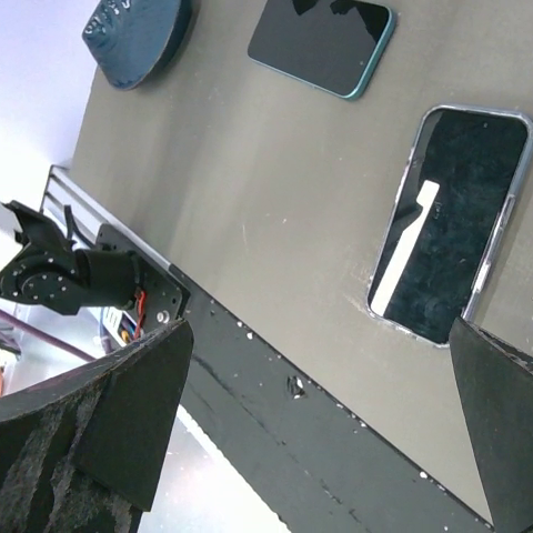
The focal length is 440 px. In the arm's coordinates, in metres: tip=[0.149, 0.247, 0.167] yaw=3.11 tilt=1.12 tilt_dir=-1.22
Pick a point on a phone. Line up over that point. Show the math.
Phone: at (471, 152)
Going straight down, the gripper lands at: (471, 327)
Offset right in the image ≈ 0.008 m
Offset up in the image ≈ 0.107 m
Image right, in the arm's axes = (cos(yaw), sin(yaw)) = (cos(3.11), sin(3.11)) = (-1.000, 0.032)
Image up, in the arm's axes = (-sin(yaw), cos(yaw)) = (-0.032, -1.000)
Move = offset right × image right + offset up × image up = 0.008 × (-1.000, 0.032) + 0.107 × (-0.032, -1.000) = (-0.011, -0.107) m
Goal = tip + move = (0.149, 0.247) + (-0.011, -0.107) = (0.138, 0.140) m
Length of the move = √((-0.011)² + (-0.107)²) = 0.108 m
Lined up before the move (within 0.02 m)? 0.108 ≥ 0.02, so no
